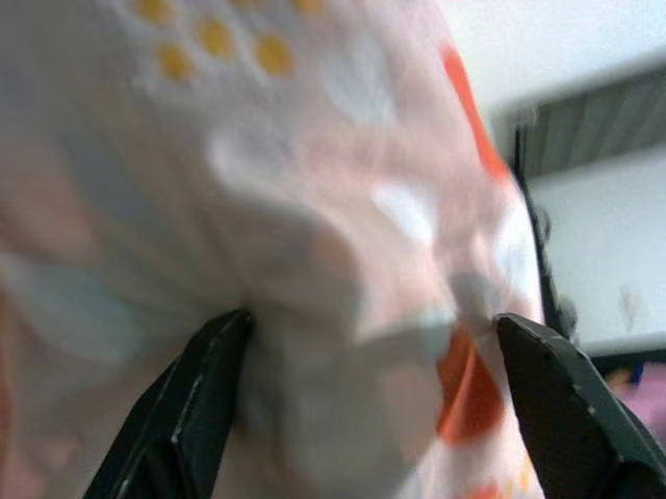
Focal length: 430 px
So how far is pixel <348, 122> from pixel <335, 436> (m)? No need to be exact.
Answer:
0.07 metres
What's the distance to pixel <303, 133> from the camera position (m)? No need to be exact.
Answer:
0.10 metres
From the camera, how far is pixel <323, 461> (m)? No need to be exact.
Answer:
0.09 metres
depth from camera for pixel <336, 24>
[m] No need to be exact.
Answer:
0.09 metres
